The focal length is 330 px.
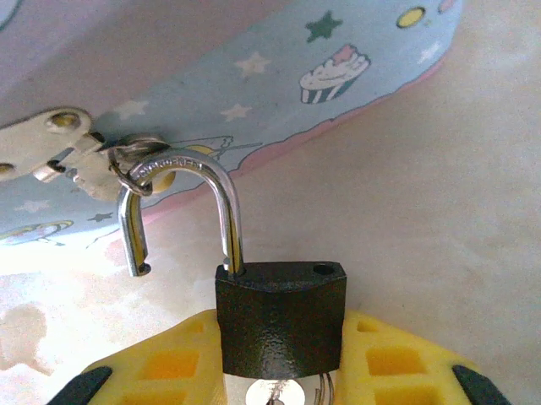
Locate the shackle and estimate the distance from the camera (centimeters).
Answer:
(221,198), 8.1 centimeters

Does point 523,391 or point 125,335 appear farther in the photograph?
point 125,335

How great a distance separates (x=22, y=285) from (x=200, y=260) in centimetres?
8.9

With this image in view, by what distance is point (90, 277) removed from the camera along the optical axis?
129mm

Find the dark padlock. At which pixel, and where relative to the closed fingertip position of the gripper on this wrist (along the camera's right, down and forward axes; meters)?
(281, 324), offset (0.001, -0.006, -0.014)

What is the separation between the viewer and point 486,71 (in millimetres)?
90

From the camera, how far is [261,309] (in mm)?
79

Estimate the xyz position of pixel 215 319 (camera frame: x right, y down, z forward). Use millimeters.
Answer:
(-14, 30, 85)

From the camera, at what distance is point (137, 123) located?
6.7cm

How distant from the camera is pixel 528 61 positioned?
0.087 m

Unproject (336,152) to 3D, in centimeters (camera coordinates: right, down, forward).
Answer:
(2.0, -1.5, 10.2)

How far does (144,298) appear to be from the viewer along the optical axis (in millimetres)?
120

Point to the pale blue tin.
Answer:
(279, 76)

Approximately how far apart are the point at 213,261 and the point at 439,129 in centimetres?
8.1

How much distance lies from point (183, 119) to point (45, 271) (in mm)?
110

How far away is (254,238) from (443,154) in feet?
0.202

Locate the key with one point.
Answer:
(275, 393)

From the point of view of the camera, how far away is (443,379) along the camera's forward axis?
6.1 cm

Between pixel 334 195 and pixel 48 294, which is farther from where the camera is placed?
pixel 48 294

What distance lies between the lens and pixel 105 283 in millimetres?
126

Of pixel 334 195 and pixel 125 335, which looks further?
pixel 125 335
